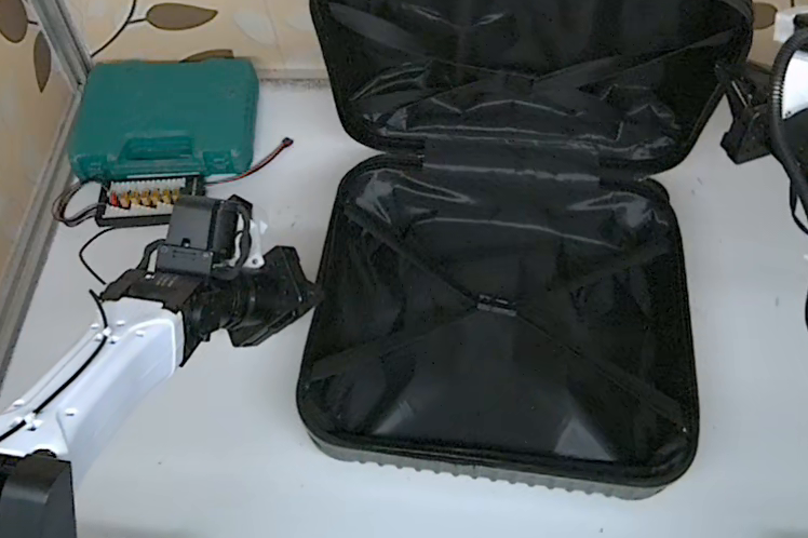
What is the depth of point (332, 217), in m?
0.950
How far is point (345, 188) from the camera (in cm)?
99.2
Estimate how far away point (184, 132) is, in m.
1.103
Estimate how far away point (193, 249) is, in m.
0.696
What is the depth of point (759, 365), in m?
0.949
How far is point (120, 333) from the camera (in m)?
0.574
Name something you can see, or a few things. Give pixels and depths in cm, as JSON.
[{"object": "green plastic tool case", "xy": [134, 119], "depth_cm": 113.3}]
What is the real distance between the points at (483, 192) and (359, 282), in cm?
19.5
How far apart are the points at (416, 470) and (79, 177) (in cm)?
61.3
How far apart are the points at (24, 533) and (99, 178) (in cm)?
71.8
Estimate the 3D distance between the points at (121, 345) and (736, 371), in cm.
71.3
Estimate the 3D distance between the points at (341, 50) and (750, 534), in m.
0.658
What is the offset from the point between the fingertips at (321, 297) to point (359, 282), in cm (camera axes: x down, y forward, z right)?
0.2, 11.6, 3.4
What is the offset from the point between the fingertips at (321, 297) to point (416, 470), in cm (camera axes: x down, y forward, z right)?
17.2, -4.9, 10.5
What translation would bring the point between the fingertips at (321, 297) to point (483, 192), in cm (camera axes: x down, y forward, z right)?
-11.0, 13.9, 19.2
